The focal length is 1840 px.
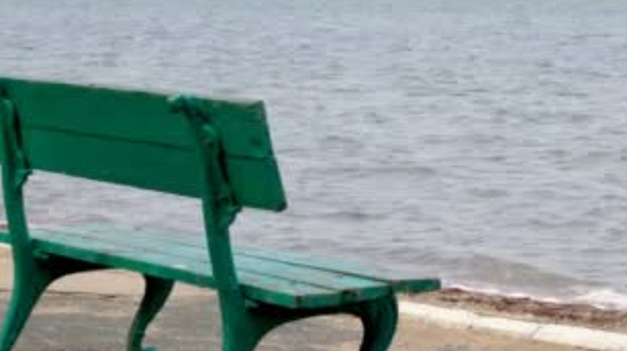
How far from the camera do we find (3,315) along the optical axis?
8.00 meters

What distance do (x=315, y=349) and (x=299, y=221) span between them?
9.10 m

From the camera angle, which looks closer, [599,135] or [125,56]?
[599,135]

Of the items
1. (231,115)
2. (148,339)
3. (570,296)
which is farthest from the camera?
(570,296)

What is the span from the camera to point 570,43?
71.8 m

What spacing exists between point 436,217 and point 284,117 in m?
14.5

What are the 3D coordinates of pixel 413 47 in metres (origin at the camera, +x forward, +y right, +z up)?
(67.20, 3.66, 4.67)

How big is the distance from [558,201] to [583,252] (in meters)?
4.03

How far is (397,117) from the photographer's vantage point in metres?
31.5

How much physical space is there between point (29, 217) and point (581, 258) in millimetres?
5187

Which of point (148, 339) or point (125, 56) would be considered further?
point (125, 56)

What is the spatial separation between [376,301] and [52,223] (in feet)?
33.5

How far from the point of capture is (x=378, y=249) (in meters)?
14.9

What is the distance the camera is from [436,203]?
18.2 metres

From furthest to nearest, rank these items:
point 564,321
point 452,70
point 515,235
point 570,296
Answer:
point 452,70, point 515,235, point 570,296, point 564,321

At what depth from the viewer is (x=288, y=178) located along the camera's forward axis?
20762mm

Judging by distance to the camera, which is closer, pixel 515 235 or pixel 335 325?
pixel 335 325

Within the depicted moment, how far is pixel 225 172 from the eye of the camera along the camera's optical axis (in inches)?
218

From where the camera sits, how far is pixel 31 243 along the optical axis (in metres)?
6.72

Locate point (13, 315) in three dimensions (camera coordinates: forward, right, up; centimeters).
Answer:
(671, -108, -50)

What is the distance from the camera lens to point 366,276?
584 centimetres

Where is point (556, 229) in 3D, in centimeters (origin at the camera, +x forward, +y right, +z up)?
(1595, 211, -47)

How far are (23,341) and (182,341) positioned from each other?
655mm
